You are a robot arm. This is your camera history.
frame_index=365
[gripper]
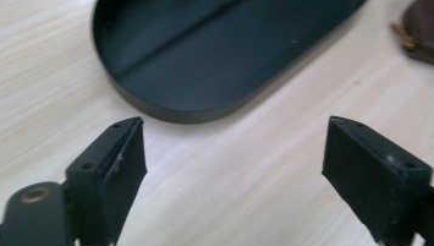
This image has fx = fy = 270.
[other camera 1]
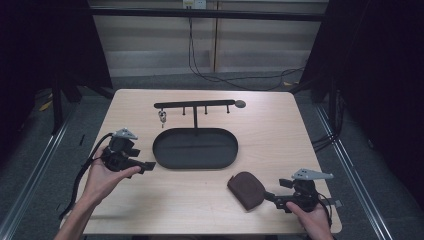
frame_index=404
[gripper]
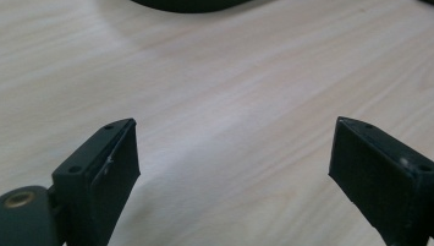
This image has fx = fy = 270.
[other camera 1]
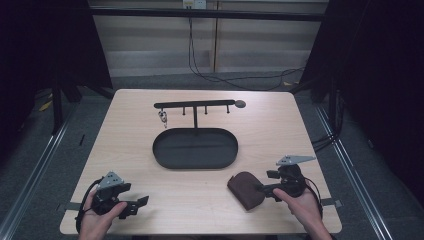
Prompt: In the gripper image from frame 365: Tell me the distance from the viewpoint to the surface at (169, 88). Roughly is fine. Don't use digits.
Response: nine inches

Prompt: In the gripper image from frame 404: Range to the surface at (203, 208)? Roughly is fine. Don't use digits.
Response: five inches

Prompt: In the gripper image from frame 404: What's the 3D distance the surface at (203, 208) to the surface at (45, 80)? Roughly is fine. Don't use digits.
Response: four inches

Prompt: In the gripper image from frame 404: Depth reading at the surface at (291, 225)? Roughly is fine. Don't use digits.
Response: five inches

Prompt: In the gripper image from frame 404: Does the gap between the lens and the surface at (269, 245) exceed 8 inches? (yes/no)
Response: no

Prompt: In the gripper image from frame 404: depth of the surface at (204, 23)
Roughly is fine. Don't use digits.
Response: seven inches

